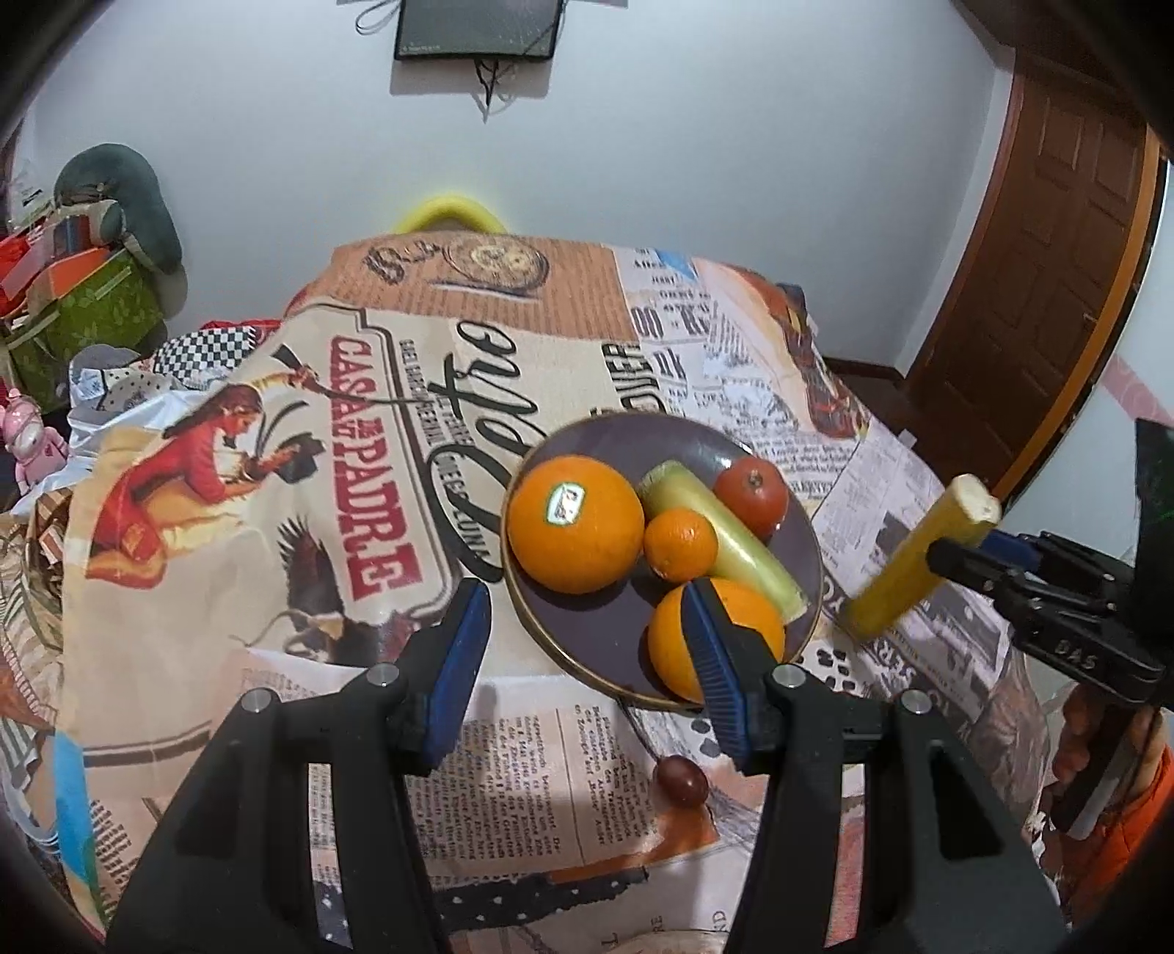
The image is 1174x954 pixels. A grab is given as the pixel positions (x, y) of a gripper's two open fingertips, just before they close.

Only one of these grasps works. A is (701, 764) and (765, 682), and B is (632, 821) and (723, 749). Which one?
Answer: B

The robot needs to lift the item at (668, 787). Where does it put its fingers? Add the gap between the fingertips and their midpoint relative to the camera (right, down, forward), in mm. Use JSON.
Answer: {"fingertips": [[648, 810], [709, 756]], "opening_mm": 39, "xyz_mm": [40, 137, 163]}

